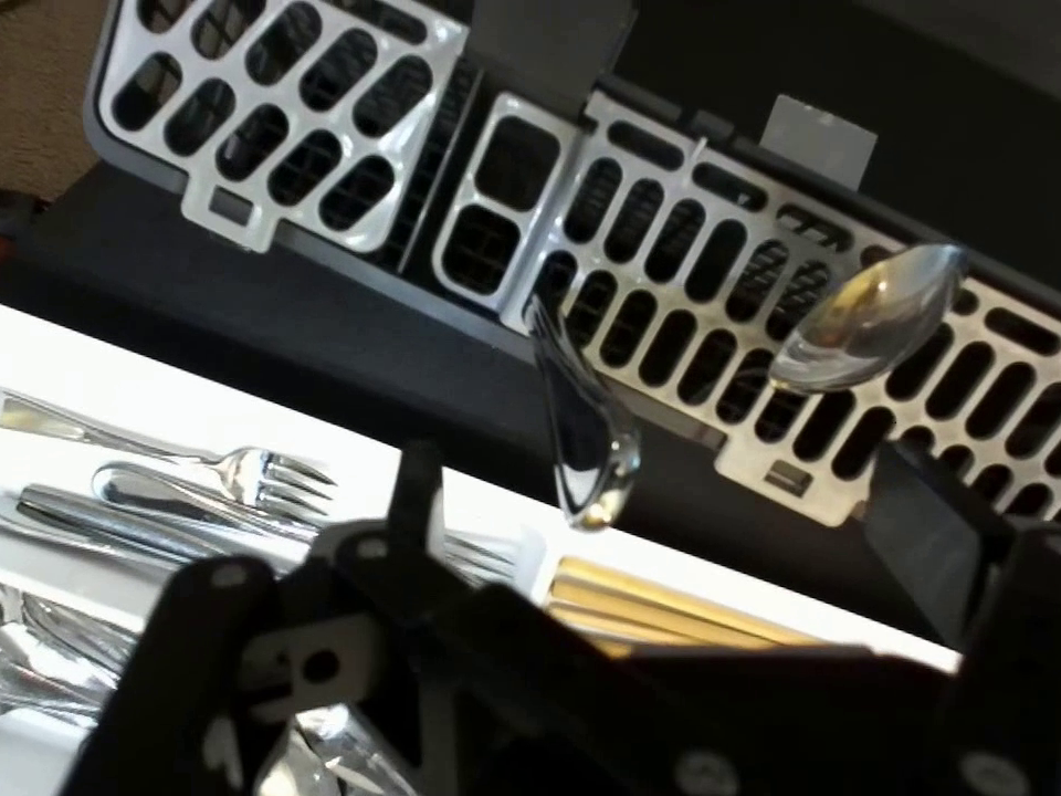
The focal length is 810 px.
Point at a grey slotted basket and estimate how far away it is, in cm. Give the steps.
Position in the image: (273, 95)
Edge pixels: (103, 126), (430, 126)
Size in pixels = 430 - 103 = 327 px
True size: about 9.2 cm
Distance = focal length * true size / size in pixels = 810 * 9.2 / 327 = 22.8 cm
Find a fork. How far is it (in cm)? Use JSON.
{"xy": [269, 482], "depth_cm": 35.0}
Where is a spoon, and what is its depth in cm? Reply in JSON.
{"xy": [873, 322], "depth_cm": 17.8}
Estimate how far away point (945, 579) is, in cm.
13.5
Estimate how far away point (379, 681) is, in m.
0.118
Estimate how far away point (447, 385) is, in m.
0.358
